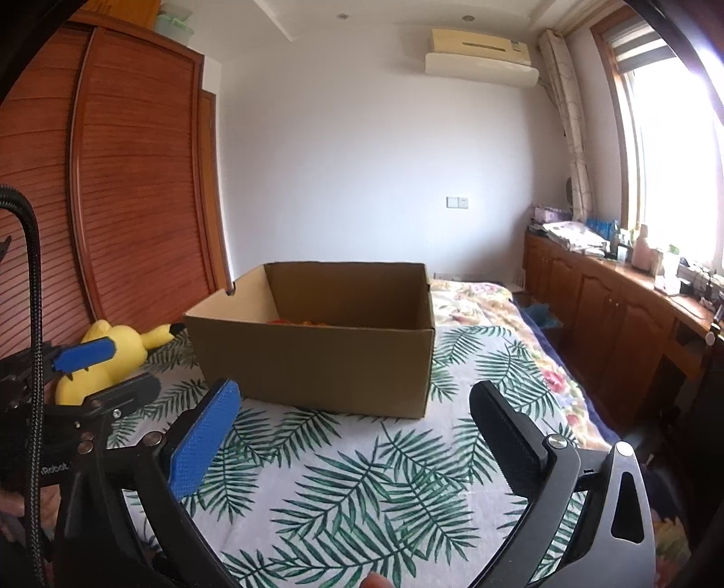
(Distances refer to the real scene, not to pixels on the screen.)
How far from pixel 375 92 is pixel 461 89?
650 millimetres

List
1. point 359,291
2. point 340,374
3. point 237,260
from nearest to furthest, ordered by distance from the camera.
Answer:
point 340,374, point 359,291, point 237,260

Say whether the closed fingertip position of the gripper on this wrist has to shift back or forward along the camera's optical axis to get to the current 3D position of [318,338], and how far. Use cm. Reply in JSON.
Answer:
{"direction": "forward", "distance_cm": 13.9}

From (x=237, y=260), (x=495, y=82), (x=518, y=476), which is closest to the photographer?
(x=518, y=476)

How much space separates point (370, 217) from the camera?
2029mm

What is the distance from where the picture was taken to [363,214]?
6.648ft

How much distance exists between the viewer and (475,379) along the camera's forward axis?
1.141 ft

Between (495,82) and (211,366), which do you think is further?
(495,82)

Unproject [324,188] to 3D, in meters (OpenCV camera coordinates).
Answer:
(-0.231, -0.844, 1.988)

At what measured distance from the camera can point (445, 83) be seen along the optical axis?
1.53m

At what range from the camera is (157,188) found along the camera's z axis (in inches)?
33.72

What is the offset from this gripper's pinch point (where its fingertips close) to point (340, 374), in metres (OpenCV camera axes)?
(-0.015, 0.042, 0.154)

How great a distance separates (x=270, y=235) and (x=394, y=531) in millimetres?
2263

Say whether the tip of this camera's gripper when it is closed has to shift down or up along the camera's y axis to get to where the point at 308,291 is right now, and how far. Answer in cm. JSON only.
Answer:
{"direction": "up", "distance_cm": 5.2}

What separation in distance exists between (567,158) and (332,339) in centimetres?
245.9

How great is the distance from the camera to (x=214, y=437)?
8.2 centimetres

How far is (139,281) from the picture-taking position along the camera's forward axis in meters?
0.81

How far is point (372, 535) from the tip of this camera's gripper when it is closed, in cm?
16.3

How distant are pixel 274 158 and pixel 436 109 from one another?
4.252 feet

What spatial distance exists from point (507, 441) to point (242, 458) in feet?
0.89

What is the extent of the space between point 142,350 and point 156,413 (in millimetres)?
475

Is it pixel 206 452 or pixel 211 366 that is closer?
pixel 206 452

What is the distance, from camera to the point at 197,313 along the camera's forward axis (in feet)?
1.08

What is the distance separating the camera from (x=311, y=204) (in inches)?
80.62

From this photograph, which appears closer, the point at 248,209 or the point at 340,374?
the point at 340,374

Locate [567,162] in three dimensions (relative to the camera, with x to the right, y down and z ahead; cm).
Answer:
(171.6, -110.8, 155.5)

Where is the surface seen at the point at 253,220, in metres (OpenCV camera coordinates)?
(-0.843, -0.661, 2.155)
